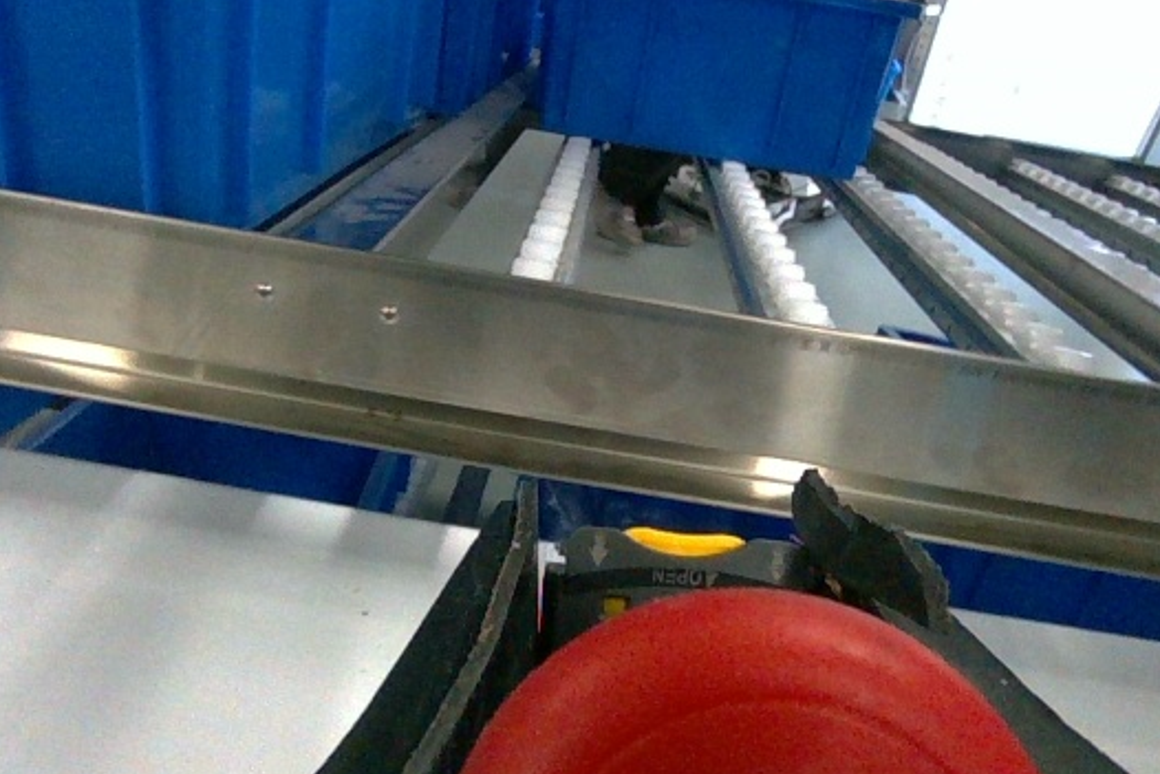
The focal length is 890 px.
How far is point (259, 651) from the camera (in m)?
0.416
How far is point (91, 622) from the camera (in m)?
0.417
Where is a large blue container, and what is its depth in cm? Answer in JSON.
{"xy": [667, 56], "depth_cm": 84.1}
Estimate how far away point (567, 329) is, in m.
0.394
